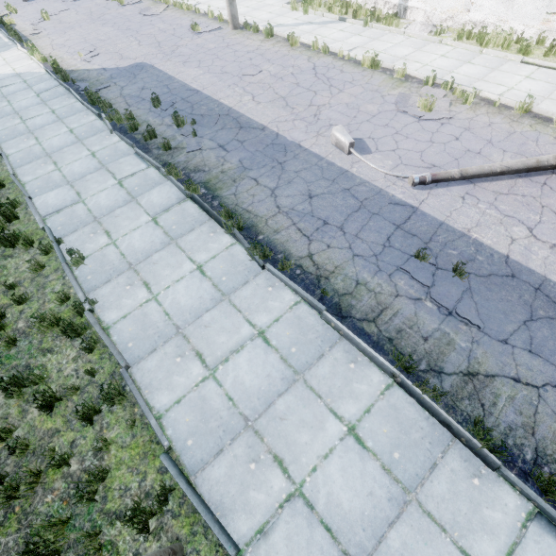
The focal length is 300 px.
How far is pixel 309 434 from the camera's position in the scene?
4248mm

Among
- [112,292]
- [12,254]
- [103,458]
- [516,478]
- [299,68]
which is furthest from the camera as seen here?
[299,68]

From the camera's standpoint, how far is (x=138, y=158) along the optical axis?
8.66 meters

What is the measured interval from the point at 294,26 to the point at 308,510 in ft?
59.4

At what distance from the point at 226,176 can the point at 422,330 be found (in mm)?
5854

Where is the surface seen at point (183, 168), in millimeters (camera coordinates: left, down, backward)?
(2565, -2985, -8197)

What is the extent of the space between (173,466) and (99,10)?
85.6 feet

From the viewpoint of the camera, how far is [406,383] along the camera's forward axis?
14.5 feet

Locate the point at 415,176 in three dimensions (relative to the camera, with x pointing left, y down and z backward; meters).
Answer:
(-3.13, -2.31, -6.78)

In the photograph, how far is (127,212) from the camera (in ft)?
24.0

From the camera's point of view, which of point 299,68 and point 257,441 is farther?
point 299,68

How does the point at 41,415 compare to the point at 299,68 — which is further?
the point at 299,68

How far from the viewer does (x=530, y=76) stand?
9611 mm

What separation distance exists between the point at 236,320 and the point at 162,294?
5.31 feet

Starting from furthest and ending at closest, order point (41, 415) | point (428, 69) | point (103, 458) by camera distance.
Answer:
point (428, 69) → point (41, 415) → point (103, 458)

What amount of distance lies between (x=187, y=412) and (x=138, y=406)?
0.79 meters

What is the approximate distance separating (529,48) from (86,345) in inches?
641

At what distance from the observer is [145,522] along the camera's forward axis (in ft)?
12.4

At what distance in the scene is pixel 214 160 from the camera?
831 cm

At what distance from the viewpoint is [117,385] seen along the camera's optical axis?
176 inches

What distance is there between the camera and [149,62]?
1294 cm

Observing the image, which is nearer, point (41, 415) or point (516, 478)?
point (516, 478)

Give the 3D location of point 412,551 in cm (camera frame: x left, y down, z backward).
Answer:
(-154, 312, -348)
